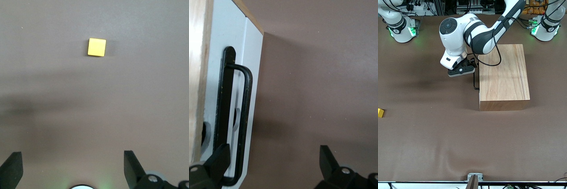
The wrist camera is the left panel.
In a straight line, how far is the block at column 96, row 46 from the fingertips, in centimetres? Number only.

41.3

